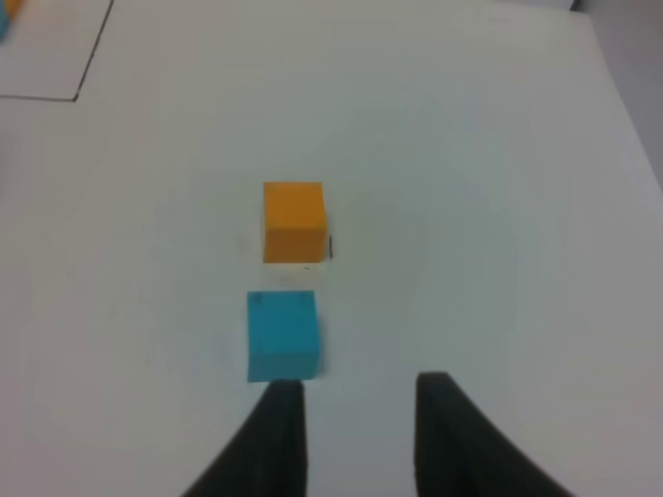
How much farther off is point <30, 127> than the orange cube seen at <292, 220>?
8.4 centimeters
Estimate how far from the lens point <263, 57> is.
58.7 centimeters
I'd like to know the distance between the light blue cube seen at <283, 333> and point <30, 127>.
28.2 centimeters
